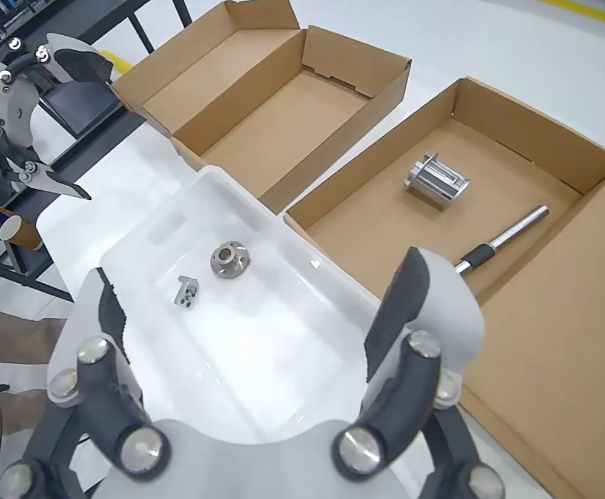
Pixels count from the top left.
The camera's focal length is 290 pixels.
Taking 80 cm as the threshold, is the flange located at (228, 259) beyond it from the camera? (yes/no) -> no
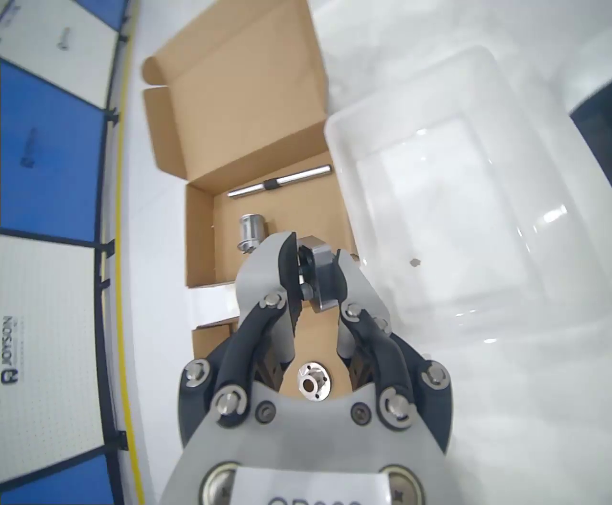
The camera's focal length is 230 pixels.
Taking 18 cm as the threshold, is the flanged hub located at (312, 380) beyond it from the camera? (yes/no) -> yes
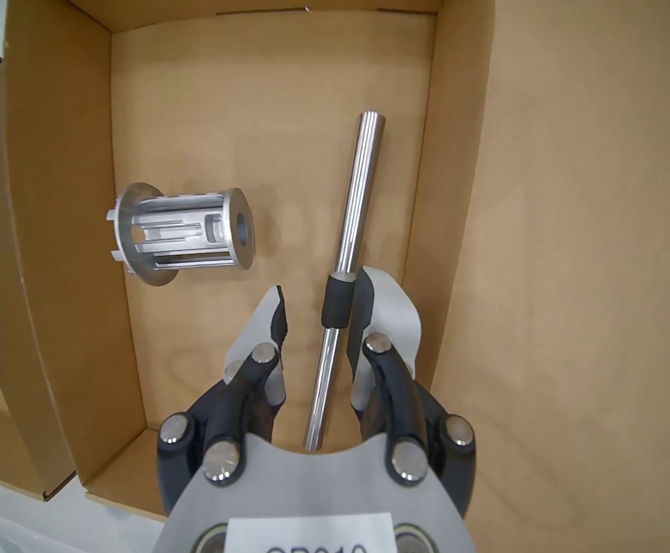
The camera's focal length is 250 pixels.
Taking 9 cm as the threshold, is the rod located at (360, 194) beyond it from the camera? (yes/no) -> yes
